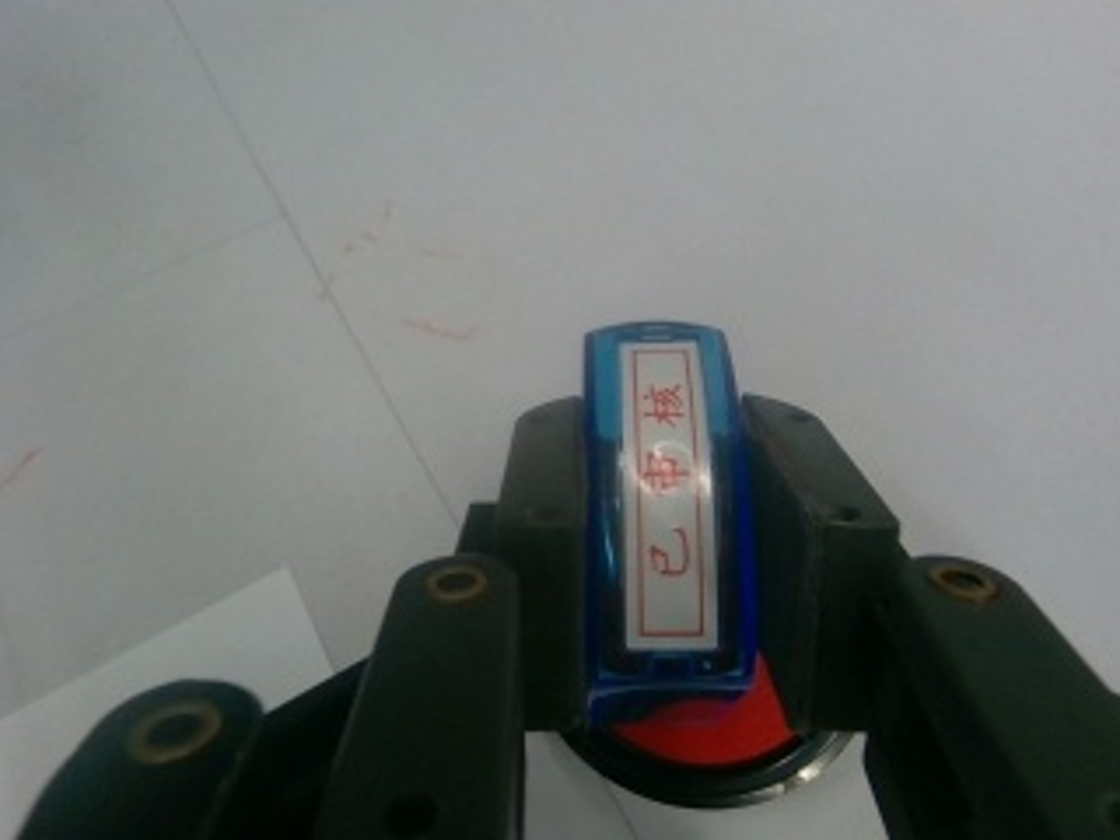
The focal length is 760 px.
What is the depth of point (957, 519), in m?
0.17
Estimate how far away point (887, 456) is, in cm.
17.2
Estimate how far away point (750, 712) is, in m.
0.14
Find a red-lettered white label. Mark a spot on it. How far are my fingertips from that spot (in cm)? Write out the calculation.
Where the fingertips would meet: at (653, 477), depth ≈ 11.2 cm
Red-lettered white label: at (663, 418), depth ≈ 9.2 cm
Forward = object depth - fingertip depth = 9.2 - 11.2 = -2.0 cm
Right of the fingertips ≈ 0.0 cm
Down from the fingertips ≈ -0.9 cm
Distance = sqrt(forward^2 + right^2 + down^2) = sqrt((-2.0)^2 + 0.0^2 + (-0.9)^2) = 2.2 cm
